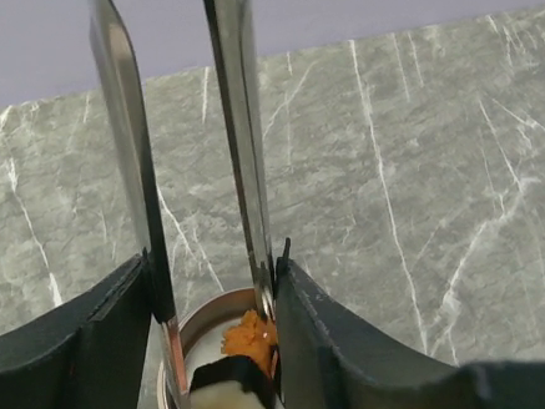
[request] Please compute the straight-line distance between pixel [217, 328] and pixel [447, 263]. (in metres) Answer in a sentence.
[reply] I'd say 0.190 metres.
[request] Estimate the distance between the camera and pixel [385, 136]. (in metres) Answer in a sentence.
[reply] The camera is 0.438 metres from pixel [385, 136].
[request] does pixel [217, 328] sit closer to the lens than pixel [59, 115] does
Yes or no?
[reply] yes
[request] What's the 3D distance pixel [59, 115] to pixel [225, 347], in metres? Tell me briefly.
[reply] Roughly 0.251 metres in a straight line.
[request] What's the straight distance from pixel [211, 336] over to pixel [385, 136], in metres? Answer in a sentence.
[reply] My estimate is 0.242 metres.
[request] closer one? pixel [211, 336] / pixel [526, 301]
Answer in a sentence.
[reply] Pixel [211, 336] is the nearer one.
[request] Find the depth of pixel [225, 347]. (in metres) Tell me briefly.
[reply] 0.295 metres from the camera.
